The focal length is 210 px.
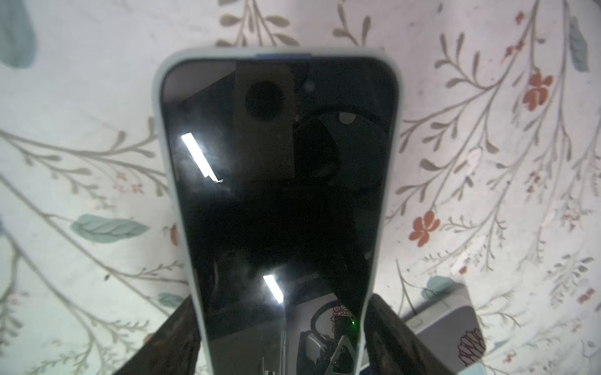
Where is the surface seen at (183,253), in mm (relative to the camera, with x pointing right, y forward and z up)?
(-40, 86, -26)

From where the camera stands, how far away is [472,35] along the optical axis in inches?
3.14

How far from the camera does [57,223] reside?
0.236 feet

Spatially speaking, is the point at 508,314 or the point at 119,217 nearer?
the point at 119,217

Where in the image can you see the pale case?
(211, 53)

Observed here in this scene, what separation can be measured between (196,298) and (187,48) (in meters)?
0.080

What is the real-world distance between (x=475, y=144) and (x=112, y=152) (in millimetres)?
148

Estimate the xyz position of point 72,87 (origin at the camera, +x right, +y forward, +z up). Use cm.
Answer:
(-6.0, 6.0, 2.7)

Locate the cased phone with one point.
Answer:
[277, 194]

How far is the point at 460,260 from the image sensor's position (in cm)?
12.5

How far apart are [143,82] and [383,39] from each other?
0.262 feet

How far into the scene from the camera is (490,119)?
95mm

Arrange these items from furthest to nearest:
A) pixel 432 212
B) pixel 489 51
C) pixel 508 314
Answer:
pixel 508 314 → pixel 432 212 → pixel 489 51

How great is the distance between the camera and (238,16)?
63mm

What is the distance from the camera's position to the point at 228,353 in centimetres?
9.4

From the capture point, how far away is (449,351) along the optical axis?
0.452 feet

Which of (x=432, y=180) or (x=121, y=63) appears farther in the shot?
(x=432, y=180)

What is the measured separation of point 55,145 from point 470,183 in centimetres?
16.9

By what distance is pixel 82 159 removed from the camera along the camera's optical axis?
67 millimetres
